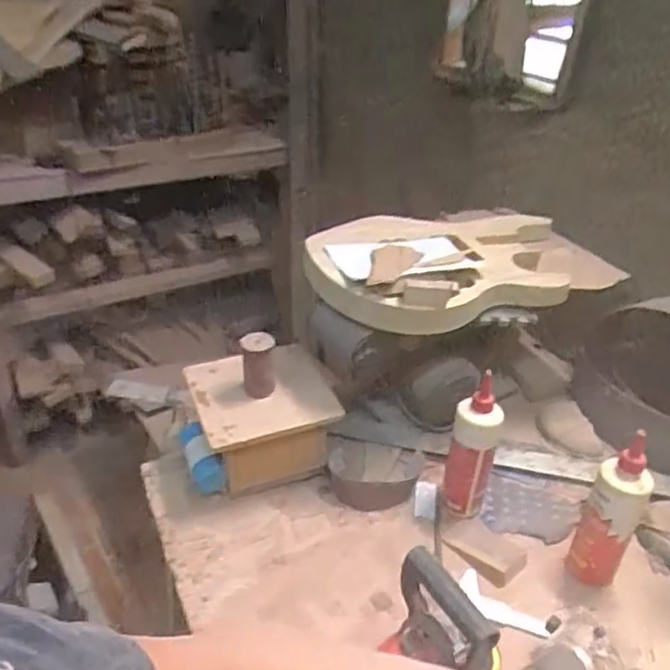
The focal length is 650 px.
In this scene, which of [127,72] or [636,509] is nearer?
[636,509]

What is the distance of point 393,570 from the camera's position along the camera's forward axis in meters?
0.90

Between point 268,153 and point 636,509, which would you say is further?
point 268,153

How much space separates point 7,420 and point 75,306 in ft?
1.38

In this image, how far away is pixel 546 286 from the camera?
99.7 cm

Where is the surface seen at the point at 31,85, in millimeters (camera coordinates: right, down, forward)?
(-582, -480, 1239)

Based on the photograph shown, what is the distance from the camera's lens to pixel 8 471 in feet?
6.18

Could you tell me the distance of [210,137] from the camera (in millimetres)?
1655

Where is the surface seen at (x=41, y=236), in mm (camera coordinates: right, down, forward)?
(-720, -242, 1586)

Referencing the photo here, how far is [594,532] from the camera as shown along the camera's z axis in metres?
0.83

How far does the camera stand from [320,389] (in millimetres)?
1076

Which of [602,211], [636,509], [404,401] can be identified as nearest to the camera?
[636,509]

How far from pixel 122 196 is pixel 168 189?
0.17 meters

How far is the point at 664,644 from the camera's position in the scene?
0.82 meters

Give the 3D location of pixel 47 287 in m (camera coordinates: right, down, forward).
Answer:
(-0.722, -0.119, 1.619)

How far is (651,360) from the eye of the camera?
1232 mm

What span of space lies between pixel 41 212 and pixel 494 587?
127.4 centimetres

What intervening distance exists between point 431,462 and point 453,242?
1.180 feet

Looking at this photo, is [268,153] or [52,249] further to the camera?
[268,153]

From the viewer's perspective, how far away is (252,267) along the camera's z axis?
205.2cm

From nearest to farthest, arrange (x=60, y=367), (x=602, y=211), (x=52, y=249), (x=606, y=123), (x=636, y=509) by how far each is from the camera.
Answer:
1. (x=636, y=509)
2. (x=606, y=123)
3. (x=602, y=211)
4. (x=52, y=249)
5. (x=60, y=367)

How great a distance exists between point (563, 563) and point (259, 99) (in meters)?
1.31

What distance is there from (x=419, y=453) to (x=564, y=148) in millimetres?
743
